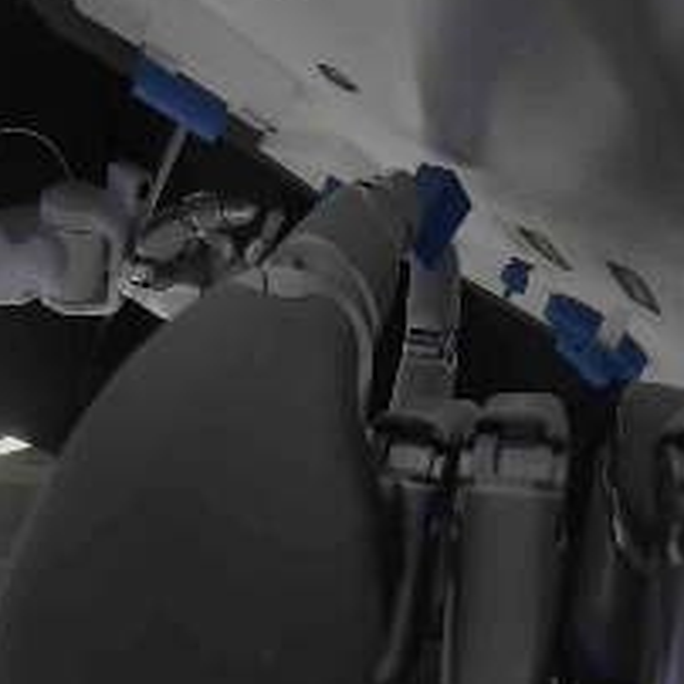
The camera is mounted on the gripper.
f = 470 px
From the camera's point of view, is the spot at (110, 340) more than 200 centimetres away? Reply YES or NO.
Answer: NO
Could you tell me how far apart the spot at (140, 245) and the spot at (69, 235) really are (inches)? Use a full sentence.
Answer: The actual distance between the spot at (140, 245) and the spot at (69, 235) is close to 2.9 inches.
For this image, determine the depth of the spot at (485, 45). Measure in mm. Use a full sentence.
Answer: The depth of the spot at (485, 45) is 67 millimetres.
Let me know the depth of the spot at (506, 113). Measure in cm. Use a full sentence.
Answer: The camera is separated from the spot at (506, 113) by 8.4 centimetres.
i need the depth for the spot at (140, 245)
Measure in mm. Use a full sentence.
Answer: The spot at (140, 245) lies at roughly 393 millimetres from the camera.
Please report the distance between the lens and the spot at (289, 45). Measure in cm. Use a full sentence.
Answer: The spot at (289, 45) is at a depth of 12.2 centimetres.
